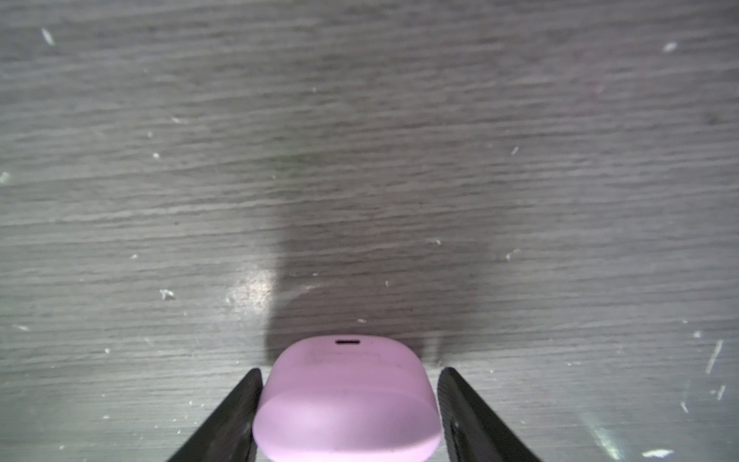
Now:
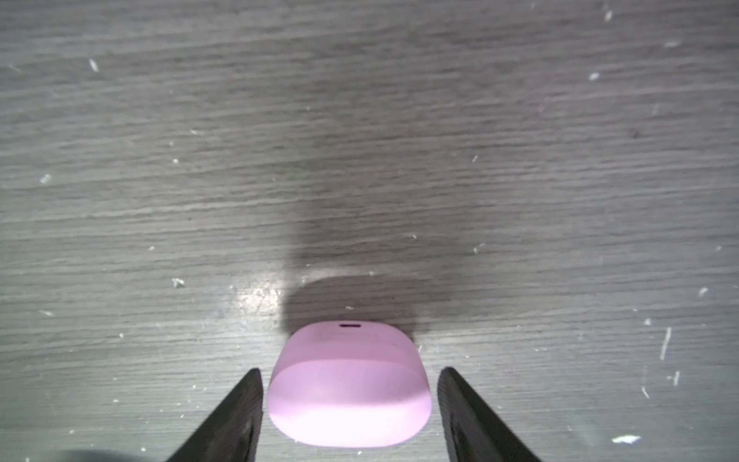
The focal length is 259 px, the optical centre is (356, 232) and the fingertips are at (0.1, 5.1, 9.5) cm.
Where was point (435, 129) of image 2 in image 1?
[468, 115]
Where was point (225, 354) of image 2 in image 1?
[223, 369]
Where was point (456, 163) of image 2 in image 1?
[492, 156]
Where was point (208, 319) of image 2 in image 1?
[202, 333]
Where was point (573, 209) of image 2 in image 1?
[627, 210]
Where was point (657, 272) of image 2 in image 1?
[716, 280]
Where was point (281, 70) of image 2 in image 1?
[281, 42]
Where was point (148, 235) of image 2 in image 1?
[129, 241]
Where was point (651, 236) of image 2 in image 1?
[714, 240]
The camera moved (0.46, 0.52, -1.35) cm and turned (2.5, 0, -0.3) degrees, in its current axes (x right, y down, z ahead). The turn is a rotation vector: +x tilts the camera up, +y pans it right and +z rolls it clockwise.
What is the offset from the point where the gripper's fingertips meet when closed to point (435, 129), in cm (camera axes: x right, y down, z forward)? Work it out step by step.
Match in image 1: (468, 115)
Lens distortion: small
Without the rotation = (468, 115) rotated by (-2.5, 0, 0.3) degrees = (467, 129)
Parallax in x = 467 - 435 = 32 px
Pixels from centre = 467 - 356 = 111 px
Depth = (focal length * move right - pixels from centre * move ahead) / parallax = (259 * 0.46 - 111 * (-1.35)) / 32 = (119.14 - (-149.85)) / 32 = 268.99 / 32 = 8.4 cm
Right of the camera: about 2.6 cm
Down from the camera: about -3.1 cm
From the fingertips = (right, down, depth) - fingertips = (2.6, -3.1, 8.4) - (0.1, 5.1, 9.5) = (2.5, -8.2, -1.1) cm
Between the fingers? no
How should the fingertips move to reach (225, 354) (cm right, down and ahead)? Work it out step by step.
Match in image 1: (223, 369)
Lens distortion: small
Without the rotation = (223, 369) rotated by (-2.5, 0, 0.3) degrees = (219, 383)
Parallax in y = 383 - 354 = 29 px
Pixels from centre = 383 - 232 = 151 px
Depth = (focal length * move down - pixels from centre * move ahead) / parallax = (259 * 0.52 - 151 * (-1.35)) / 29 = (134.68 - (-203.85)) / 29 = 338.53 / 29 = 11.7 cm
Right of the camera: about -5.9 cm
Down from the camera: about 5.1 cm
From the fingertips = (right, down, depth) - fingertips = (-5.9, 5.1, 11.7) - (0.1, 5.1, 9.5) = (-6.0, 0.0, 2.2) cm
Between the fingers? no
